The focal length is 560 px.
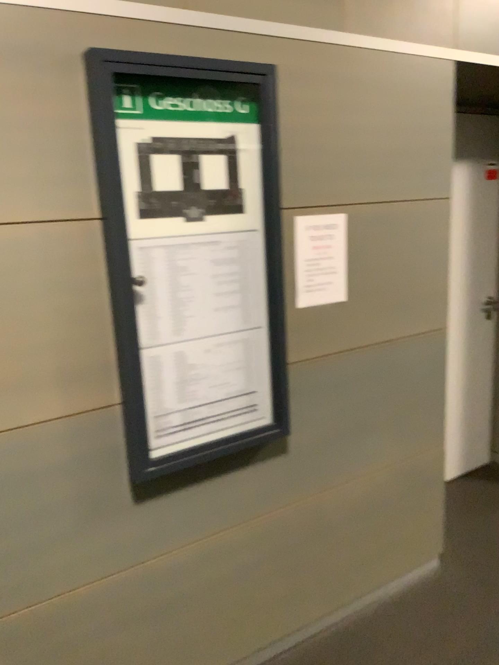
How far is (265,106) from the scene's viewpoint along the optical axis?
158 cm

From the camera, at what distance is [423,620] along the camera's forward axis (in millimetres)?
2166

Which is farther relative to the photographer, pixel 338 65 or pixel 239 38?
pixel 338 65

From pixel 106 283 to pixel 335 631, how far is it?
62.7 inches

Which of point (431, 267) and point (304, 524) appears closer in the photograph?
point (304, 524)

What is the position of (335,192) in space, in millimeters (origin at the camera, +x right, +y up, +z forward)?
(285, 436, 1829)

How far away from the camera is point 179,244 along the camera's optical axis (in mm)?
1567

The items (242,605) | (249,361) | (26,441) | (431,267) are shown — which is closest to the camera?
(26,441)

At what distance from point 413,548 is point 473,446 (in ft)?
3.65

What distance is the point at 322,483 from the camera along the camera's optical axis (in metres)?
2.00

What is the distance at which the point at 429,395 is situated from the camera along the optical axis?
223 centimetres

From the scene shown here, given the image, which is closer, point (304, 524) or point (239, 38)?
point (239, 38)

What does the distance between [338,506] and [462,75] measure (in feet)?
6.69

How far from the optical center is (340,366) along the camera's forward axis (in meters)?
1.96

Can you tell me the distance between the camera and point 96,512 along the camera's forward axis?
1561mm

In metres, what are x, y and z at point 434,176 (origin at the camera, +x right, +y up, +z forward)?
(0.69, 0.55, 2.07)

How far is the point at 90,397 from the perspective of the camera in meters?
1.51

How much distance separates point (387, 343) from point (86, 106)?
1.29 meters

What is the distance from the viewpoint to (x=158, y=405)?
161 centimetres

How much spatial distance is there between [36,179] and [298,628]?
1.77m

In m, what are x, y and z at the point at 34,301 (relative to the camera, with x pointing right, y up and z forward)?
(-0.53, 0.06, 1.39)

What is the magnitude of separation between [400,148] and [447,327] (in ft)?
2.45

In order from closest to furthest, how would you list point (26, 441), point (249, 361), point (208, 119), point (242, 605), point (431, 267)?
1. point (26, 441)
2. point (208, 119)
3. point (249, 361)
4. point (242, 605)
5. point (431, 267)
